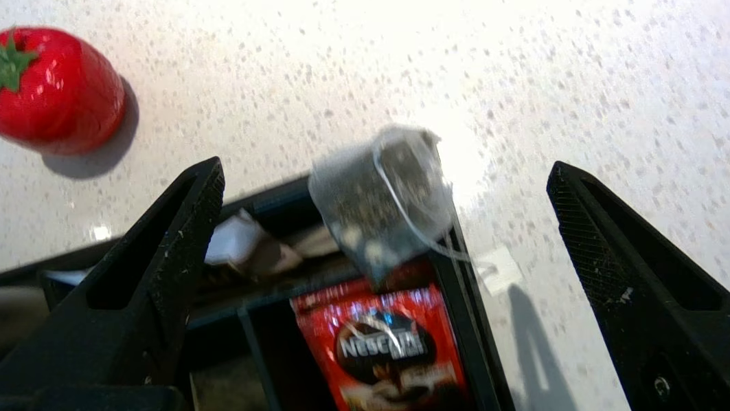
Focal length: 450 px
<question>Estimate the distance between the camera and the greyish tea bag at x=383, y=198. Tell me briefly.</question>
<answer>Around 5.7 inches.</answer>
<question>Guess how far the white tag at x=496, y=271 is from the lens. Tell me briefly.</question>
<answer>9.3 inches from the camera.</answer>
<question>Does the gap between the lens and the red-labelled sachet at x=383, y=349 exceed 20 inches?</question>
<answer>nope</answer>
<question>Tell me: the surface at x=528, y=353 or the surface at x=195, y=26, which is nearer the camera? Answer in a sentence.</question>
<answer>The surface at x=528, y=353 is nearer the lens.</answer>
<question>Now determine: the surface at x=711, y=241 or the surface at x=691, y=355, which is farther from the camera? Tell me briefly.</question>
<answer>The surface at x=711, y=241, by depth.</answer>
